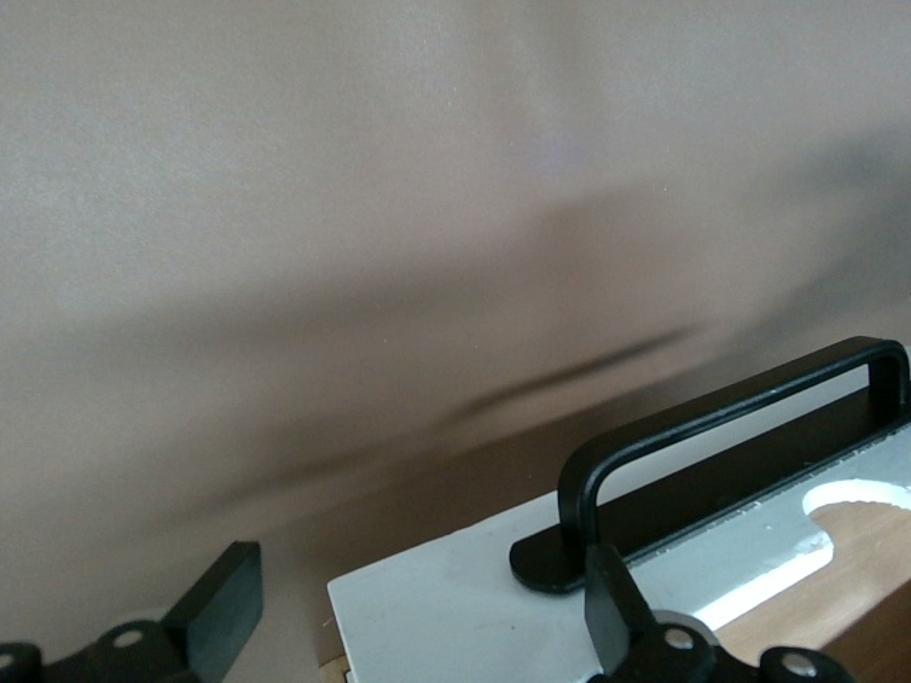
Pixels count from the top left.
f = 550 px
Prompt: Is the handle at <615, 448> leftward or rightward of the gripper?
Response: Right, no doubt.

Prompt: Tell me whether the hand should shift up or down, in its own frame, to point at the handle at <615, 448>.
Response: You'd move up.

